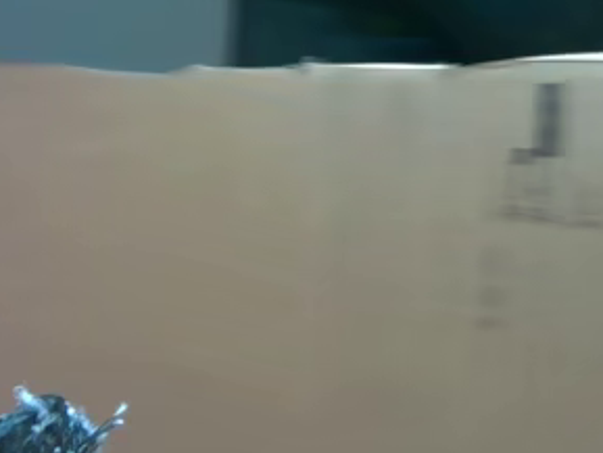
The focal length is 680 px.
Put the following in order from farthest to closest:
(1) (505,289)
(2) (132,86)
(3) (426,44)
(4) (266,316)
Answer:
(3) (426,44) > (2) (132,86) > (4) (266,316) > (1) (505,289)

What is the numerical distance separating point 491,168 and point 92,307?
1.503 feet

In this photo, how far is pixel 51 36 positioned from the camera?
8.772 feet

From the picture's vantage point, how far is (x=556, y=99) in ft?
1.737

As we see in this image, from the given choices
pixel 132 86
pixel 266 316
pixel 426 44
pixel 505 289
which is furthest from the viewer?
pixel 426 44

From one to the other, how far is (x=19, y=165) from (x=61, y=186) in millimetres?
65

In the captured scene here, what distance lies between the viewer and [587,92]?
51.7 cm

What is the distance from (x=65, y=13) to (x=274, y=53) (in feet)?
2.526

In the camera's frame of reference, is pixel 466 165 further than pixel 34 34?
No

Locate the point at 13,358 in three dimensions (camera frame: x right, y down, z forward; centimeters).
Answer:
(-31.6, 14.6, 84.0)

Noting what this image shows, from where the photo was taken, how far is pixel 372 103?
0.609 metres

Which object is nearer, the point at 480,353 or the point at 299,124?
the point at 480,353

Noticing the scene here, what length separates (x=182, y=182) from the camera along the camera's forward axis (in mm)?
713

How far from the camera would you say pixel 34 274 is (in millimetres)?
817

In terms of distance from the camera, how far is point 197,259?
0.712 m

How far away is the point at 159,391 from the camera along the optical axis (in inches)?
29.37

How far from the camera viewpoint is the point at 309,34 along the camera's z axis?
2587 mm

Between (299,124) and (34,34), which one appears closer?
(299,124)

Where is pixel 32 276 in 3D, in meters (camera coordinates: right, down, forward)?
(-0.291, 0.054, 0.819)

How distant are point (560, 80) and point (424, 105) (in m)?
0.120

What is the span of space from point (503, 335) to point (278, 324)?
0.220 metres

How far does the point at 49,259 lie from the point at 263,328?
0.275 meters

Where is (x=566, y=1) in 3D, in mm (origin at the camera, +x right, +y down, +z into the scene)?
(929, -795, 2225)
